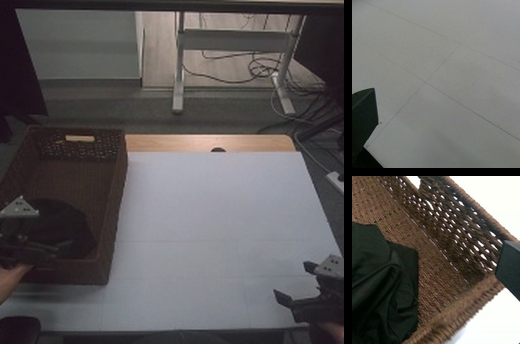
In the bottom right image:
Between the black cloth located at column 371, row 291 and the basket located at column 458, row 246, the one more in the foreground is the black cloth.
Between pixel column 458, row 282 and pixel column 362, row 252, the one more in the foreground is pixel column 362, row 252.
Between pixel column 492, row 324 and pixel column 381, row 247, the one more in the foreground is pixel column 381, row 247.
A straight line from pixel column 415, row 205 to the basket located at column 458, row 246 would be 9.7 centimeters long.
